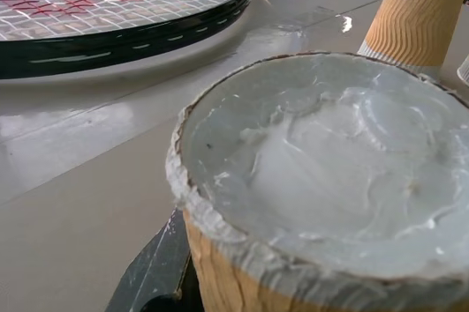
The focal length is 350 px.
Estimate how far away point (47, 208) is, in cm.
12.9
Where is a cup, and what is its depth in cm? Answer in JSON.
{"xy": [412, 28], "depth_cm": 25.3}
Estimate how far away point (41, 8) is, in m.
0.247
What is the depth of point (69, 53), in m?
0.192
